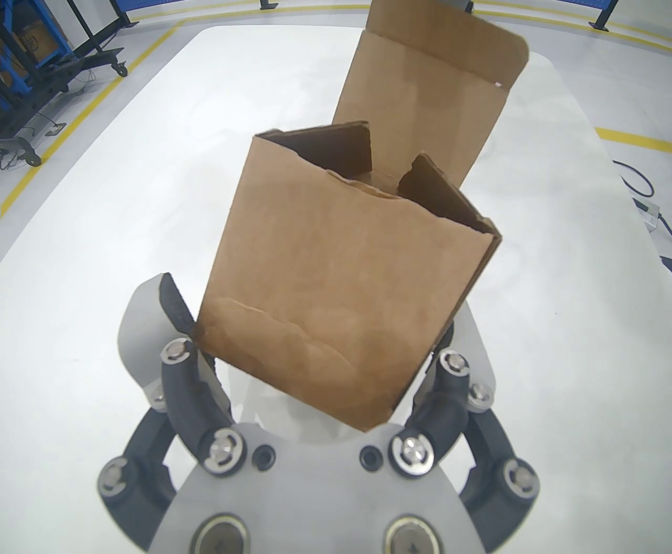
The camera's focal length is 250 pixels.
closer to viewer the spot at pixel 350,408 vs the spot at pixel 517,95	The spot at pixel 350,408
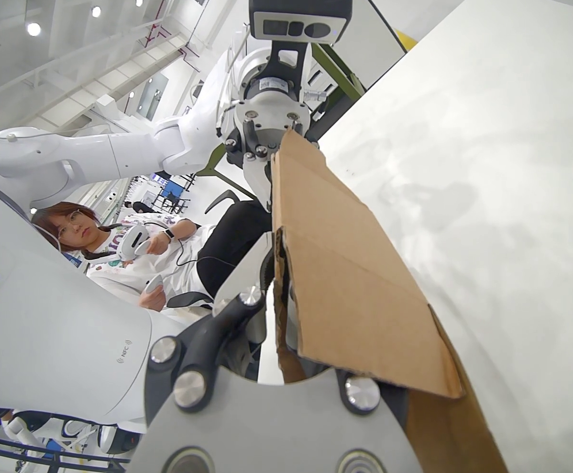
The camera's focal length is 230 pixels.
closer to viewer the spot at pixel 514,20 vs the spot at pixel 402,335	The spot at pixel 402,335
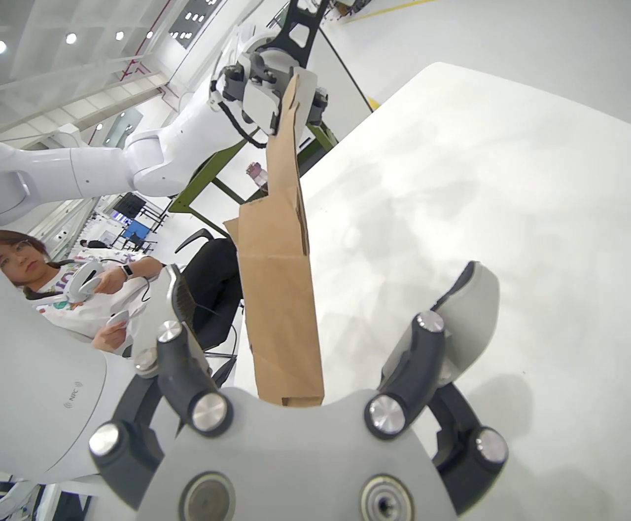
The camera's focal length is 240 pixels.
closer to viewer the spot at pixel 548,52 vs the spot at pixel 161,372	The spot at pixel 161,372
